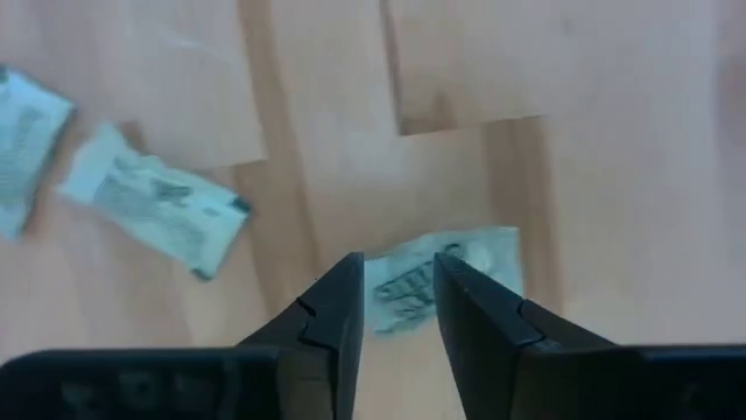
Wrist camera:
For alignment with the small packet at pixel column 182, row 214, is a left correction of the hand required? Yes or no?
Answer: yes
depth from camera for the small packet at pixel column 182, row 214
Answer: From the look of it, the small packet at pixel column 182, row 214 is 5.0 inches from the camera.
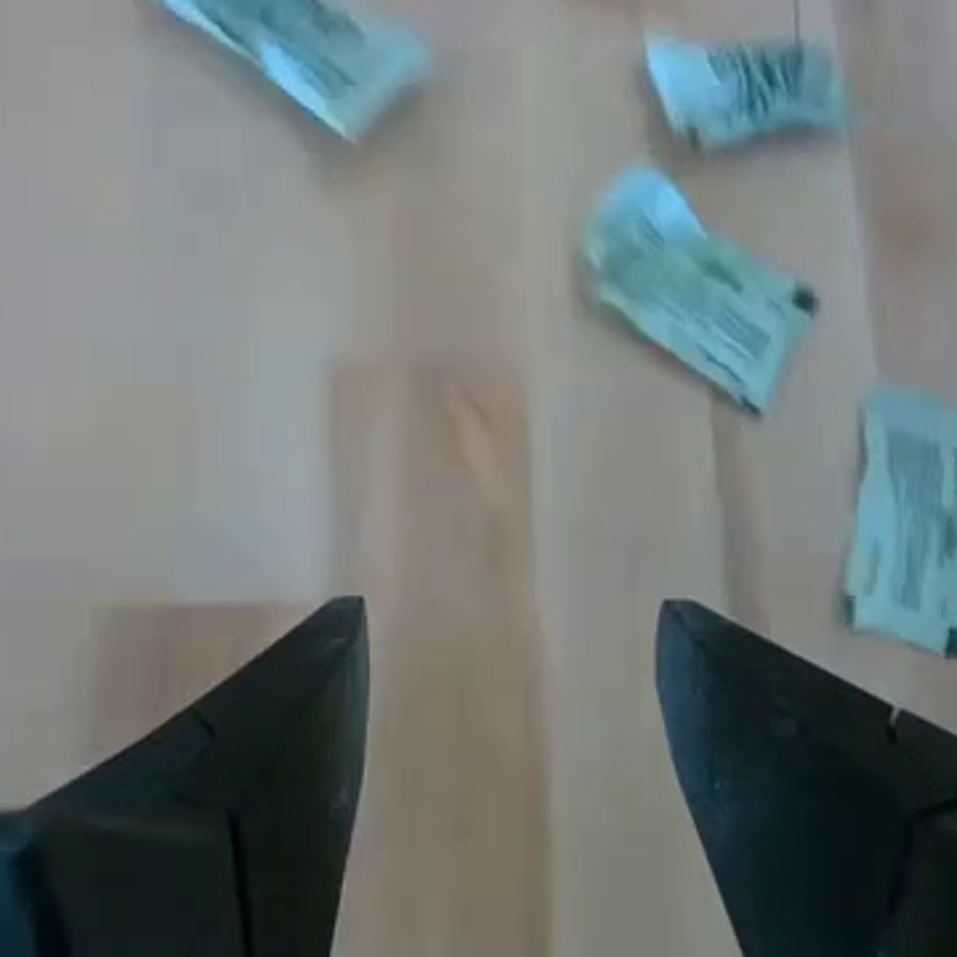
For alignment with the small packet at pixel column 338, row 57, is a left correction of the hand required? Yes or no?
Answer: yes
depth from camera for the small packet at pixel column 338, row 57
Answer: From the look of it, the small packet at pixel column 338, row 57 is 6.8 inches from the camera.
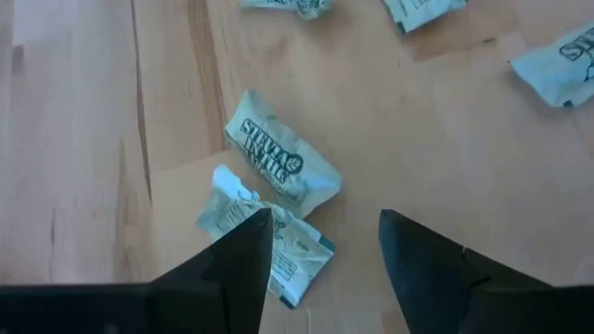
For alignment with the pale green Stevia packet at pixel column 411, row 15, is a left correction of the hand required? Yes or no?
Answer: no
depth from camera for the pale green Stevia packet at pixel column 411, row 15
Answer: From the look of it, the pale green Stevia packet at pixel column 411, row 15 is 5.0 inches from the camera.
